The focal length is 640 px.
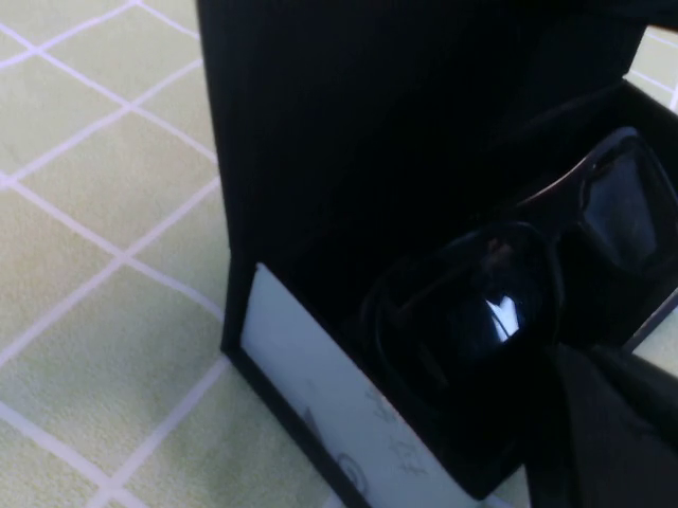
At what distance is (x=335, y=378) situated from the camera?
117mm

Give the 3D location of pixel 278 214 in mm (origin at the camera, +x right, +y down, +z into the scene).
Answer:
(-11, -9, 123)

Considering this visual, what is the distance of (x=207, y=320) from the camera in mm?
158

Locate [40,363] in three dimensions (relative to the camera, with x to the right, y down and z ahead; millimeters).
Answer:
(-64, 22, 141)

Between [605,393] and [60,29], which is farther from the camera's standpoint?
[60,29]

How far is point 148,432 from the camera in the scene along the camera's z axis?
13.7 centimetres

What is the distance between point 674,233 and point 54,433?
0.507ft

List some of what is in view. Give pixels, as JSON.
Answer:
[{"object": "open case", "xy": [319, 393]}, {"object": "black lid", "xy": [360, 118]}]

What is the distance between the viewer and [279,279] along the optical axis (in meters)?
0.121

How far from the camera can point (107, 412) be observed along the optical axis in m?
0.138

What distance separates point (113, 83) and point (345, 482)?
0.479 feet

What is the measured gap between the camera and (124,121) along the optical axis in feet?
0.643

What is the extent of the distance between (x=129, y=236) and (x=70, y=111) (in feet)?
0.170

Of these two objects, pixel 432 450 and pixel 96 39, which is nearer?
pixel 432 450

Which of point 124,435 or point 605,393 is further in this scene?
point 124,435

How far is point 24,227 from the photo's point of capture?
0.163 meters

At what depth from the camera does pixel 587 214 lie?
0.515ft

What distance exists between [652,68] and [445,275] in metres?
0.226
